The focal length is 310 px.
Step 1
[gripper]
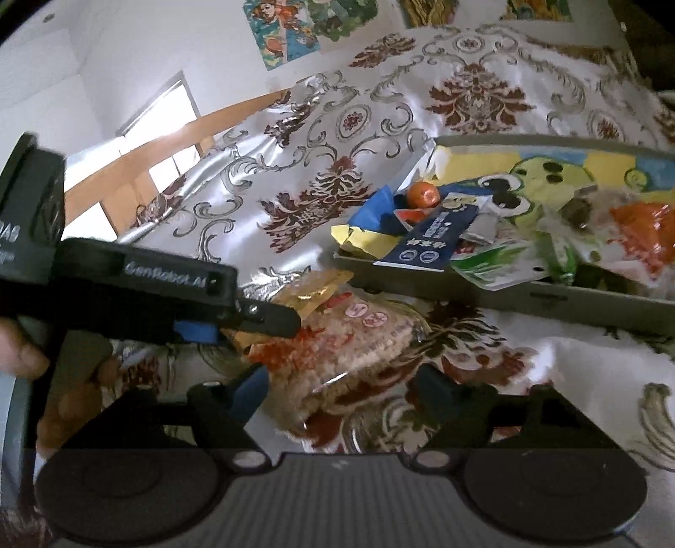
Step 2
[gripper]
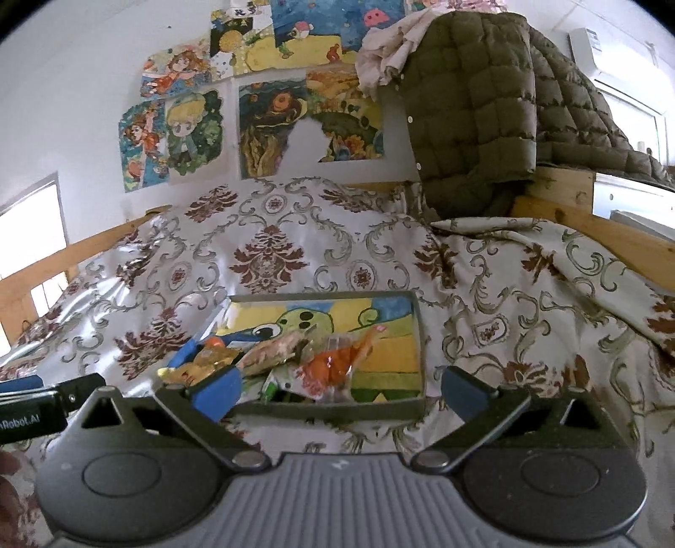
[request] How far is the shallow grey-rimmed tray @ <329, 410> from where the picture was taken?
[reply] 32.7 centimetres
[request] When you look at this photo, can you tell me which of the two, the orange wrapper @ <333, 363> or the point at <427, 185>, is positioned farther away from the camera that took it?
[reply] the point at <427, 185>
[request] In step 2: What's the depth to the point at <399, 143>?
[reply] 104.7 centimetres
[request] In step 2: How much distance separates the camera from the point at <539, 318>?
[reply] 35.9 centimetres
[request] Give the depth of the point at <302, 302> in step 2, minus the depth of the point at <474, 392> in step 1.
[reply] 48.3 centimetres
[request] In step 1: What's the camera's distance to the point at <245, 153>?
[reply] 47.3 centimetres
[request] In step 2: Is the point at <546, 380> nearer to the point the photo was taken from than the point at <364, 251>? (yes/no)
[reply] yes
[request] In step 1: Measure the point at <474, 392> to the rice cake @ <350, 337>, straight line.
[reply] 9.6 centimetres
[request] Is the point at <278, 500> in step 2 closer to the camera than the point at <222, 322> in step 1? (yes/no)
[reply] yes
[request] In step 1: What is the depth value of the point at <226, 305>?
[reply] 12.4 centimetres
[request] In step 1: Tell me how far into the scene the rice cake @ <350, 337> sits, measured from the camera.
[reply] 17.6 centimetres
